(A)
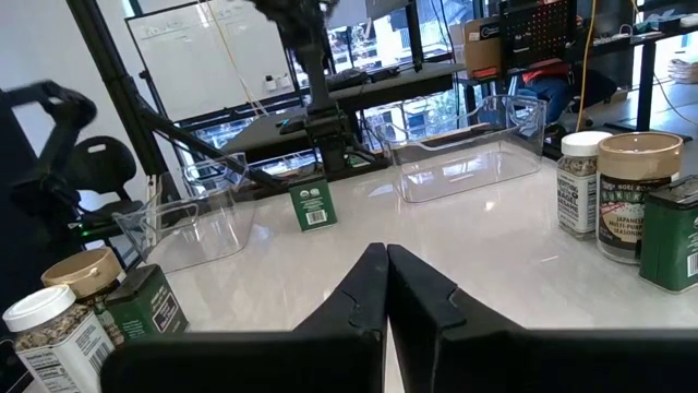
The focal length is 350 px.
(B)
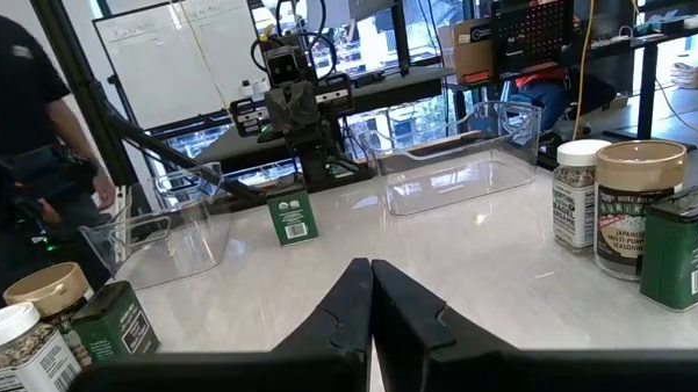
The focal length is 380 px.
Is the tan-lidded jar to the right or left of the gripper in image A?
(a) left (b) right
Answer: b
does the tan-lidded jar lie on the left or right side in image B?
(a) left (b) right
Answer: b
